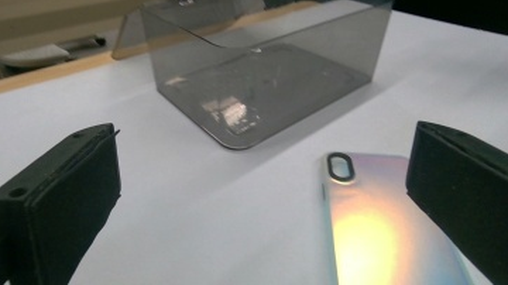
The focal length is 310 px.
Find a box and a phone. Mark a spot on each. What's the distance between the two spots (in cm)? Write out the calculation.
Box: pixel (270, 74), depth ≈ 24.2 cm
Phone: pixel (383, 227), depth ≈ 19.4 cm
Difference across the image ≈ 12.4 cm
Depth difference = 24.2 − 19.4 = 4.8 cm
Straight-line distance = √(difference across the image² + depth difference²) = √(12.4² + 4.8²) = 13.3 cm
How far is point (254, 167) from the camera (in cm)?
25.4
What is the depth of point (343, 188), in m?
0.222
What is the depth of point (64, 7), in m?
1.259
